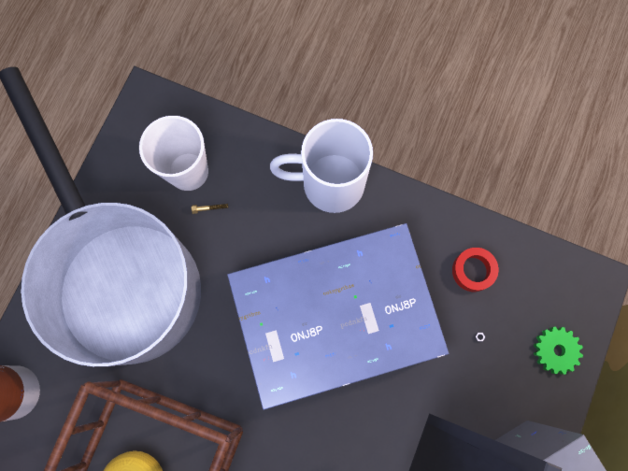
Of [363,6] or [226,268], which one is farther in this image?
[363,6]

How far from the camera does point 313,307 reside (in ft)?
2.220

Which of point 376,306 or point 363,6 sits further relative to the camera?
point 363,6

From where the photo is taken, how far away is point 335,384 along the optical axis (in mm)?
660

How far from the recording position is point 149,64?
1.514 metres

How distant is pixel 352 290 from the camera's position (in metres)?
0.680

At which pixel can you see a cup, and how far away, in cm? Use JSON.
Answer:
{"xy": [175, 151], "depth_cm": 76.2}

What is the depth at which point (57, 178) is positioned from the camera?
2.193 ft

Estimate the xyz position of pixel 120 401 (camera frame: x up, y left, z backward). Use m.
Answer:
(-0.159, 0.186, -0.608)

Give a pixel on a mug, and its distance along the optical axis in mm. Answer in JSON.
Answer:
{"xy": [331, 163], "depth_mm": 773}

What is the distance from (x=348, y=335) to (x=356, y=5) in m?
1.103

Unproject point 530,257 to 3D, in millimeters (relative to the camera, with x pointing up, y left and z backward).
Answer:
(-26, -260, -752)

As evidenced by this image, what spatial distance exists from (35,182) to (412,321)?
109.9cm

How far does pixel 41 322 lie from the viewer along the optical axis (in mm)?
667

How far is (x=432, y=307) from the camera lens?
676 mm

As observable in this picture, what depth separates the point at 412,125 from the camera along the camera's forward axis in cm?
147.9

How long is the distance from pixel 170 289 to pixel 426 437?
0.338m

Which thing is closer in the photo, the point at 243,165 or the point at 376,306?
the point at 376,306

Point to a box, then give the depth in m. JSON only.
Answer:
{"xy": [335, 316], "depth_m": 0.675}

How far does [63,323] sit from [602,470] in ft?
1.894
